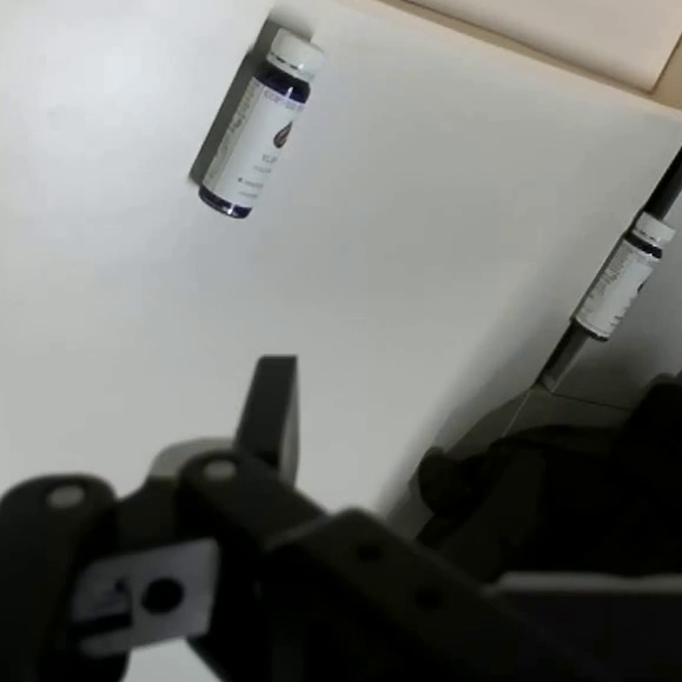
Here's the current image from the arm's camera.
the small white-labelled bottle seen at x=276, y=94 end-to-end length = 79 millimeters.
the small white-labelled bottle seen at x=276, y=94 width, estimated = 24 millimeters.
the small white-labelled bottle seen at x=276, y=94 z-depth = 348 millimeters.
